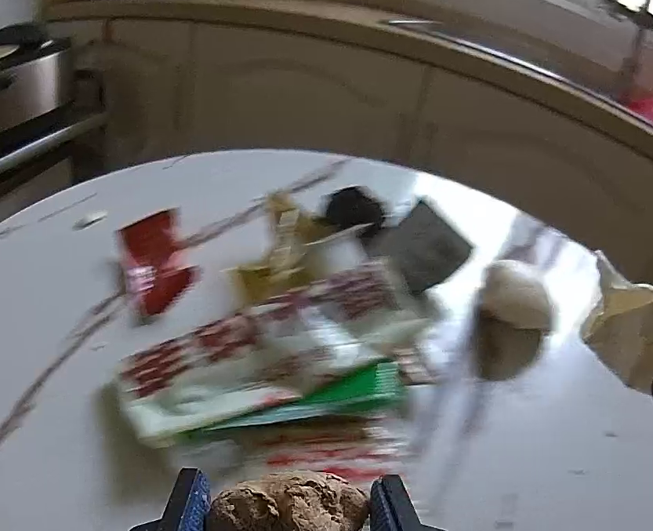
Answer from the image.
1. Determine the additional camera distance of the spot at pixel (613, 76) over the spot at pixel (541, 398). Tell me briefly.
Just about 74.6cm.
2. Could you work out the distance between the spot at pixel (241, 360) and the spot at pixel (426, 409)? Answer in a sentence.
The distance is about 9.6cm.
3. I'd like the distance from the camera to the spot at pixel (426, 409). Tell me briefly.
24.7cm, roughly.
